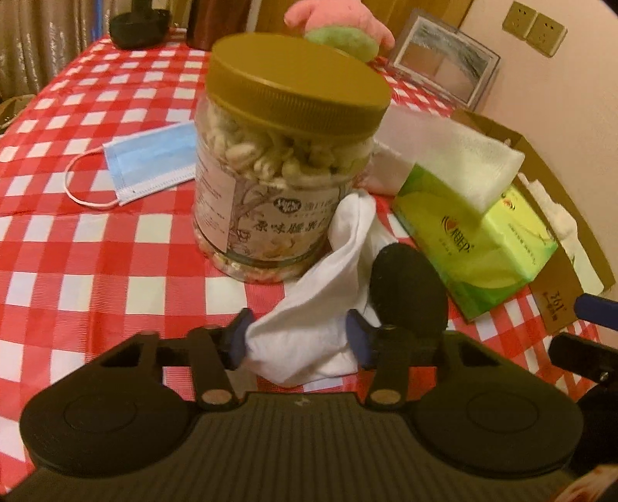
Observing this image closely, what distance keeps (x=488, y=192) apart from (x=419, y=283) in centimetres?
8.2

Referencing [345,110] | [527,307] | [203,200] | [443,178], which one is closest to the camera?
[345,110]

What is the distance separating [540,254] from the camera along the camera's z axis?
0.159 metres

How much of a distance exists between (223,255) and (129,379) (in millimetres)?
123

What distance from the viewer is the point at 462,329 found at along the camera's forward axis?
0.206 metres

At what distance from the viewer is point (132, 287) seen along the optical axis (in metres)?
0.166

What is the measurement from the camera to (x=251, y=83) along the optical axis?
95 mm

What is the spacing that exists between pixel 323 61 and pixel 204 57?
0.386 metres

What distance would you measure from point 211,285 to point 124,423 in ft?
0.466

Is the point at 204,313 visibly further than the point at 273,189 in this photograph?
Yes

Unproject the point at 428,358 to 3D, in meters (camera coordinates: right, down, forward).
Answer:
(0.044, 0.039, 0.087)

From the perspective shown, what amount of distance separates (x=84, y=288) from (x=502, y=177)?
310 millimetres

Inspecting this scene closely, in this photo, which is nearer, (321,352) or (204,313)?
(321,352)

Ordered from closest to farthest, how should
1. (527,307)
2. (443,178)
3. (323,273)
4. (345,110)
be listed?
(345,110)
(323,273)
(443,178)
(527,307)

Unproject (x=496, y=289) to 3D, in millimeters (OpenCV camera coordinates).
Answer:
(144, 33, 174)

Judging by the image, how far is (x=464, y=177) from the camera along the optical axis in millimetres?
175

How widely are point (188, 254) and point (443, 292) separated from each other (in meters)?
0.185

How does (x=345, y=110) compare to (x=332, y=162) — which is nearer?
(x=345, y=110)

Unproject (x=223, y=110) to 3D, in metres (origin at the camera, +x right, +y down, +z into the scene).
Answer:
(-0.033, -0.057, 0.109)

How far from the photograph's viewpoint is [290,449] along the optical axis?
0.148 feet

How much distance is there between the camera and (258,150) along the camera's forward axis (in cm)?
11.8

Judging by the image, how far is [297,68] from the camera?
11.0 centimetres

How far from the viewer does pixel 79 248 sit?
0.167 meters
